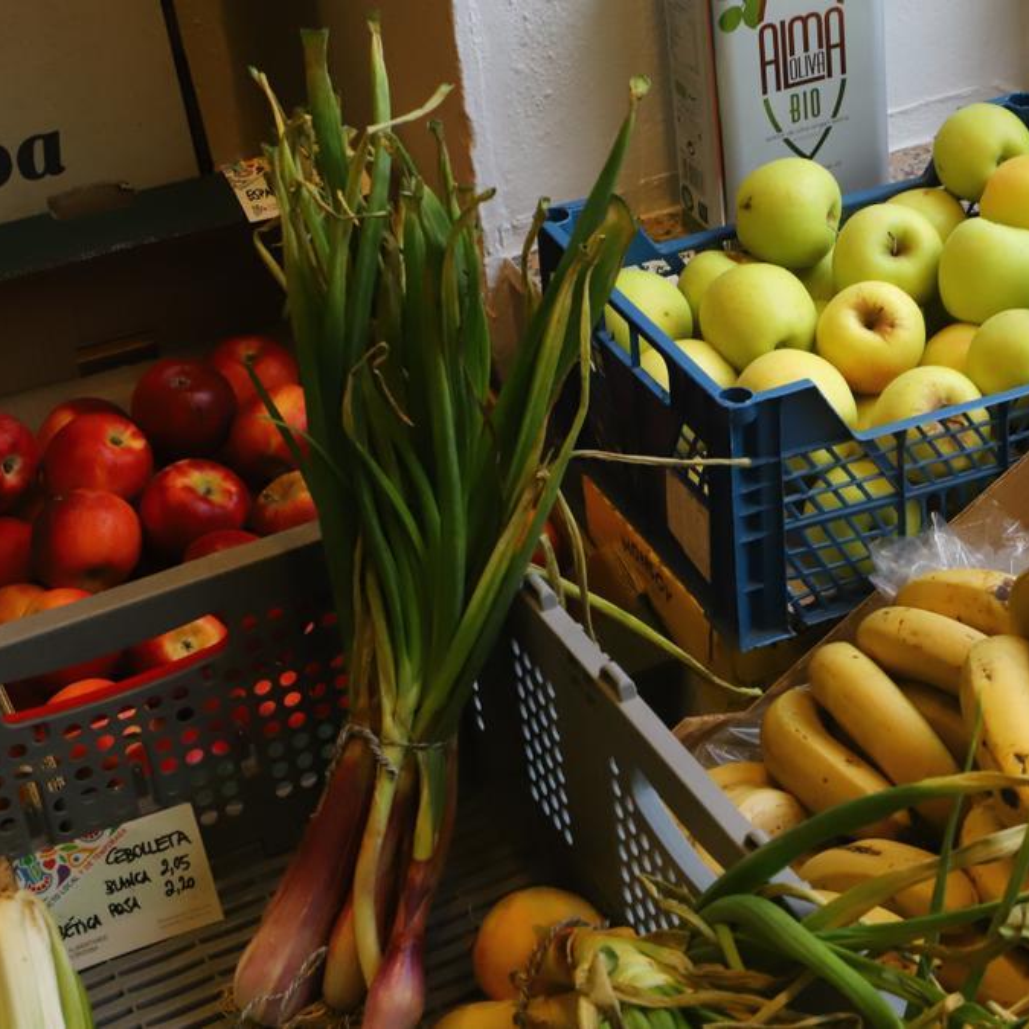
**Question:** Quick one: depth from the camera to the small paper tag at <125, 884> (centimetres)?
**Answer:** 135.5 cm

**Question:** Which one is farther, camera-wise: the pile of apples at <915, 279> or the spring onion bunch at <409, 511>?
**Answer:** The pile of apples

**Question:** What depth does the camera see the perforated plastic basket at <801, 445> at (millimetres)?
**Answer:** 1459 mm

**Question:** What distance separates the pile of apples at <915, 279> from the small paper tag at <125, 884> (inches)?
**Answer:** 23.3 in

